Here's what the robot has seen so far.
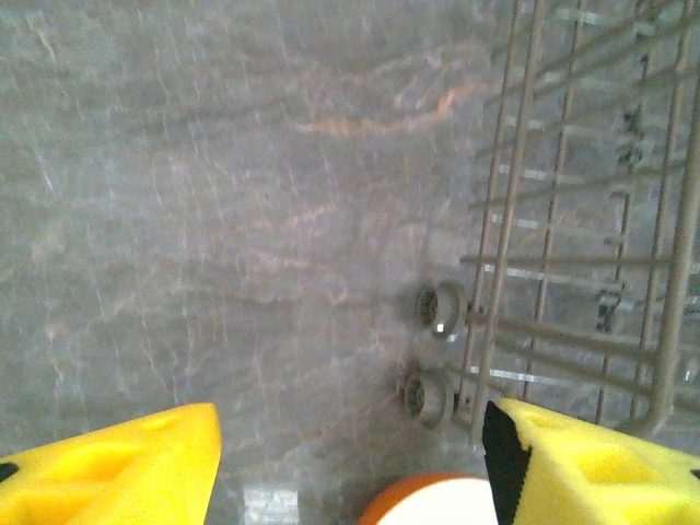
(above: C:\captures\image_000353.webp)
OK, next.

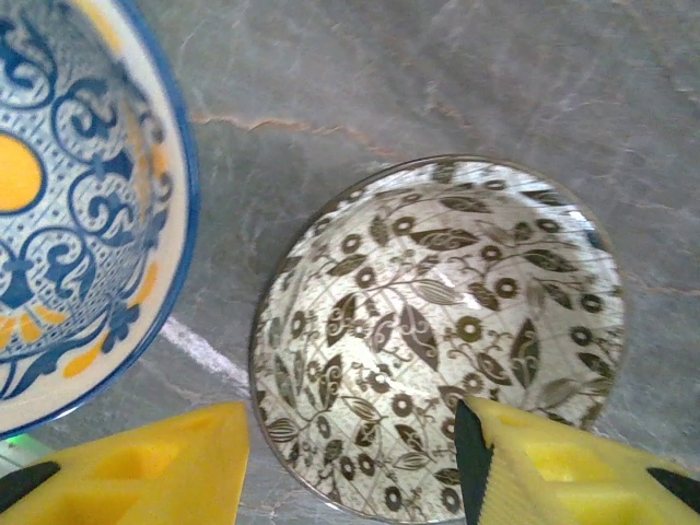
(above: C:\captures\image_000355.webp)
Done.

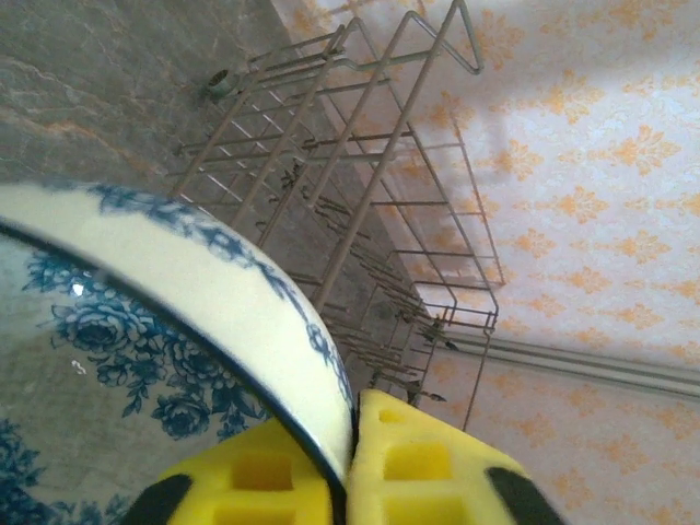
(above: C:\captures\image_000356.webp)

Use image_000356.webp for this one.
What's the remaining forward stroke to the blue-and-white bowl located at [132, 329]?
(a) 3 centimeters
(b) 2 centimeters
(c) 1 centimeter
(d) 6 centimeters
a
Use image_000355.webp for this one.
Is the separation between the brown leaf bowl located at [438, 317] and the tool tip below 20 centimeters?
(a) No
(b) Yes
b
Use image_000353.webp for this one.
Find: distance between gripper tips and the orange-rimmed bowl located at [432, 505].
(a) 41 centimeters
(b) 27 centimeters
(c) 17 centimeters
c
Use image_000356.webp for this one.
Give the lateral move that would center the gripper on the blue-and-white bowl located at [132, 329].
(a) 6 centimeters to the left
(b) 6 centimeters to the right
a
